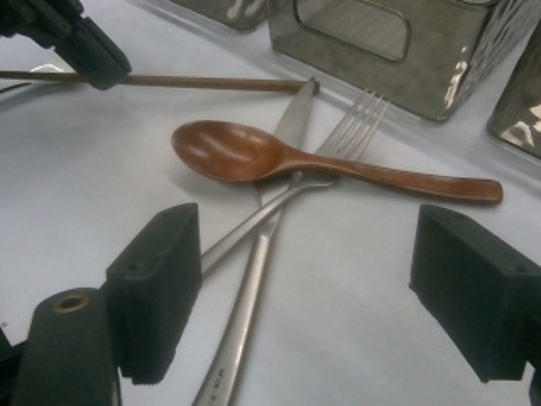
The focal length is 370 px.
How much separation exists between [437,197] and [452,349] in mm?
80

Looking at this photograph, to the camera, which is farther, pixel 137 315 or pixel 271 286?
pixel 271 286

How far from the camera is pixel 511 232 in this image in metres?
0.186

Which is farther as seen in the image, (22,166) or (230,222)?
(22,166)

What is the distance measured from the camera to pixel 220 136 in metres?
0.215

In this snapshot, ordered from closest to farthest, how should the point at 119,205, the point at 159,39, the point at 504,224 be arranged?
the point at 504,224 → the point at 119,205 → the point at 159,39

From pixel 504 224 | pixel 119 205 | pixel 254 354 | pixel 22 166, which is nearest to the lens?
pixel 254 354

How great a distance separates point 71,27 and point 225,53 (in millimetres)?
117

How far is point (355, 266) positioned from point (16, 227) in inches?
7.84

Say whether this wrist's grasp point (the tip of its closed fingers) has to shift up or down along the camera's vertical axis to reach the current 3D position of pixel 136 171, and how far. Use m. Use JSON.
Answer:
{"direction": "up", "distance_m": 0.027}

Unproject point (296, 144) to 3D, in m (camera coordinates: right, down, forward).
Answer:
(0.016, -0.037, 0.231)

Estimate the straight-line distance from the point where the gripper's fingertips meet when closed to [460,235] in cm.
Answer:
4.5

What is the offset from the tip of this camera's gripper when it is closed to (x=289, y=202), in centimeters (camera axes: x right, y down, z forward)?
(0.1, -0.7, 9.8)

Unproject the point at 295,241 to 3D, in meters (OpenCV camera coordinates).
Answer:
(0.013, 0.020, 0.196)

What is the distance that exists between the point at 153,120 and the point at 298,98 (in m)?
0.104

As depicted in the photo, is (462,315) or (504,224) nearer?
(462,315)

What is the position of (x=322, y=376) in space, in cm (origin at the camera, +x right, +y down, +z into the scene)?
(2.2, 7.5, 15.8)

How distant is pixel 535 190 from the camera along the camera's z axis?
0.198 meters

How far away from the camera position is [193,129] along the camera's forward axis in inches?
8.53

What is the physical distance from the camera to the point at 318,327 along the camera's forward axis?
0.170m

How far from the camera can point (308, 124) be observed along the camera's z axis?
0.244 m

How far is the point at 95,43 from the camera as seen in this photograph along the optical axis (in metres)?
0.227

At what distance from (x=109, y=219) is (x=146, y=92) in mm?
113

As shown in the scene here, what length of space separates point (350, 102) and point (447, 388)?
0.178 metres

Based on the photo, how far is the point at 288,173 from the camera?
21.5 centimetres

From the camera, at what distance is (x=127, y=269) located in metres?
0.069

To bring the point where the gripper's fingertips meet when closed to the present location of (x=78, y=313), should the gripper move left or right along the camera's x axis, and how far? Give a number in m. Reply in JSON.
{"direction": "left", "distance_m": 0.043}
